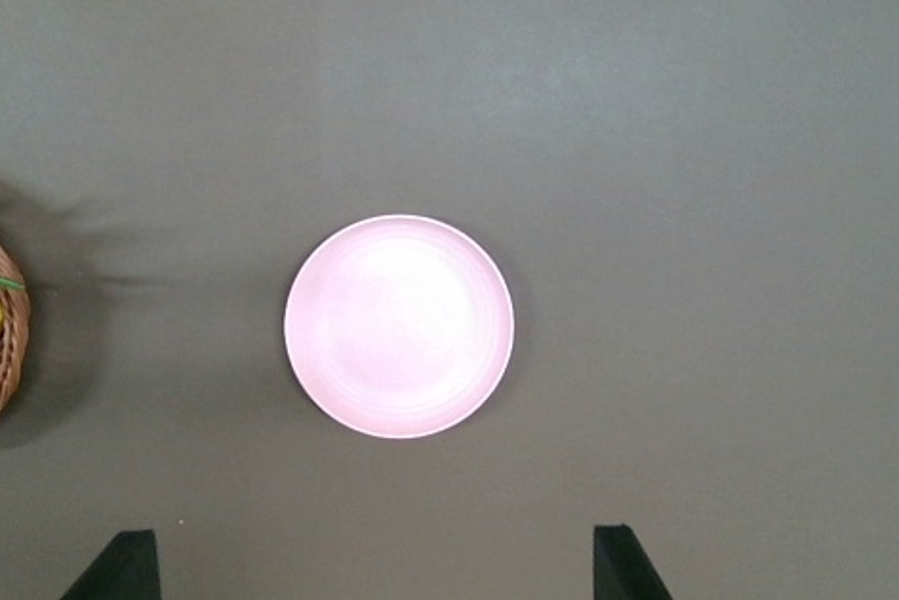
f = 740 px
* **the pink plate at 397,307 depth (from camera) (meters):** 0.65
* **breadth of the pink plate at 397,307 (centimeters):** 20
